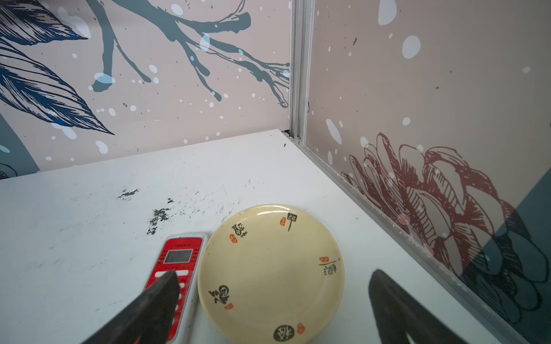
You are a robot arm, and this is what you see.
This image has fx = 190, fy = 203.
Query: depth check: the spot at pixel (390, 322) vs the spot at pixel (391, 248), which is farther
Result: The spot at pixel (391, 248).
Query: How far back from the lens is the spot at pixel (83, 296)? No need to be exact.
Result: Around 20 centimetres.
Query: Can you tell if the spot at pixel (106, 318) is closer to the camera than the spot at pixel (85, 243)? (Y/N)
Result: Y.
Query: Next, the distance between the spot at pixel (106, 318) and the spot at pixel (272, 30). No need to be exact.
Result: Around 51 centimetres.
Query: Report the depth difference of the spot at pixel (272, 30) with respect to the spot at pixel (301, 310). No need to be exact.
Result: Around 25 centimetres.
